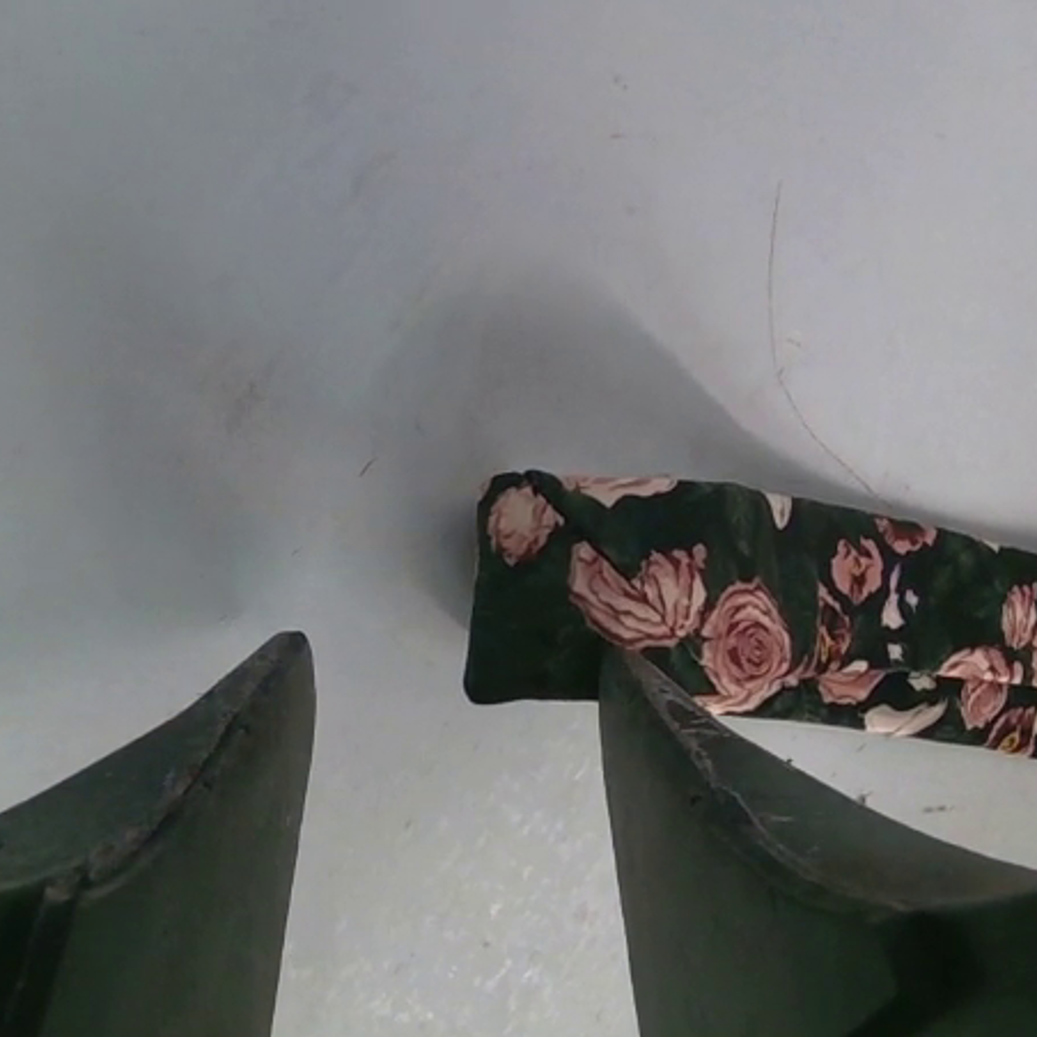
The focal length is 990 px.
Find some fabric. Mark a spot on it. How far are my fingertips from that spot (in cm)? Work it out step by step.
Where the fingertips would meet: at (447, 670), depth ≈ 14.9 cm
Fabric: at (824, 613), depth ≈ 19.3 cm
Forward = object depth − fingertip depth = 19.3 − 14.9 = 4.4 cm
Right of the fingertips ≈ 7.3 cm
Down from the fingertips ≈ -0.6 cm
Total distance = √(forward² + right² + down²) = √(4.4² + 7.3² + (-0.6)²) = 8.5 cm
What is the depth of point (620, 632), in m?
0.17
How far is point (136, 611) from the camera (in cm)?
14.8
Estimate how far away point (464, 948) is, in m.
0.19
